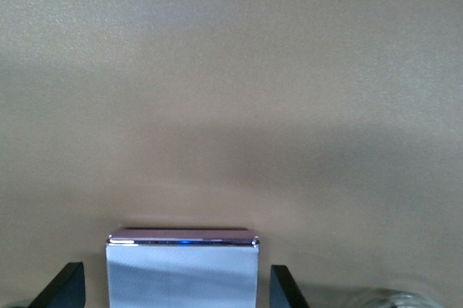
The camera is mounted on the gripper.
The phone at (181, 288) is how far from the camera? No need to be exact. 0.16 m
